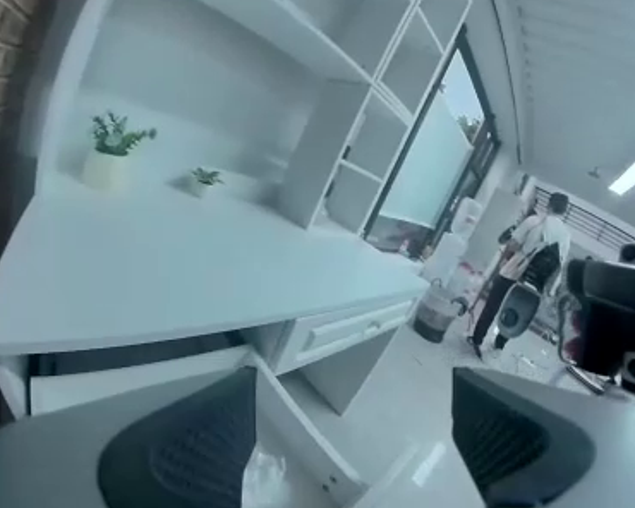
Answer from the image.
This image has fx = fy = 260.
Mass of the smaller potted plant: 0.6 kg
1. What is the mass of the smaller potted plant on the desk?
The smaller potted plant has a mass of 0.6 kg.
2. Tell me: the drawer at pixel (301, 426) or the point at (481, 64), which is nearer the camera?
The drawer at pixel (301, 426).
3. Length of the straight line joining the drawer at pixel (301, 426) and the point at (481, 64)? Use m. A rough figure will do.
3.1 metres.
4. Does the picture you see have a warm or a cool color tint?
A cool, bluish-green tint.
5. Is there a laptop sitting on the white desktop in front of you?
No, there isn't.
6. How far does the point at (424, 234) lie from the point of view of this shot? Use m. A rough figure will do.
3.2 metres.
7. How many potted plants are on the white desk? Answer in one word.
Two
